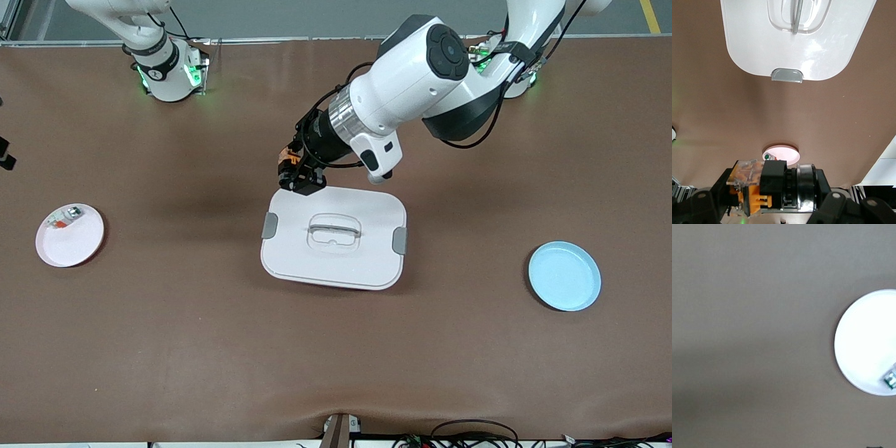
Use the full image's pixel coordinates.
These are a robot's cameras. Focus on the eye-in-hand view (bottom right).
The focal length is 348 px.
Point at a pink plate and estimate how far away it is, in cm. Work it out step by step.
Pixel: (874, 336)
Edges: (887, 289), (887, 395)
Span in pixels = 395 - 289 = 106 px
Actual span ≈ 18.5 cm
Distance = focal length × actual span / span in pixels = 348 × 18.5 / 106 = 60.7 cm
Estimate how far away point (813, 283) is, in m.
0.606
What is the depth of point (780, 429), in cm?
63.5
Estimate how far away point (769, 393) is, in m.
0.628
